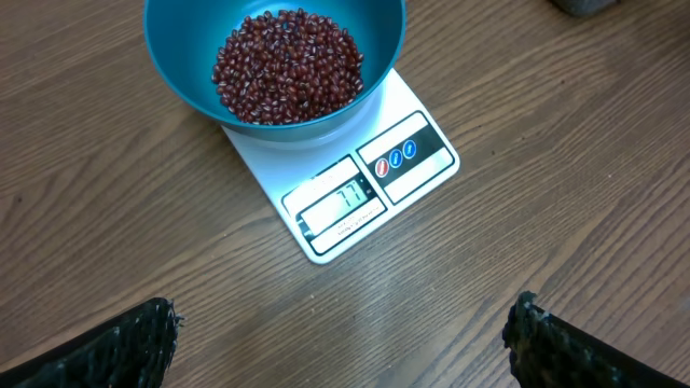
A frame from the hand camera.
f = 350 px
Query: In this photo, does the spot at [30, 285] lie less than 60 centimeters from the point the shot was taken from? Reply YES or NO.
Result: YES
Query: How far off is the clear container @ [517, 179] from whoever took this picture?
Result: I don't see a clear container.
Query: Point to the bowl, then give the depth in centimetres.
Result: [173, 54], 23.2 centimeters
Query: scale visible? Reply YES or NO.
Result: YES
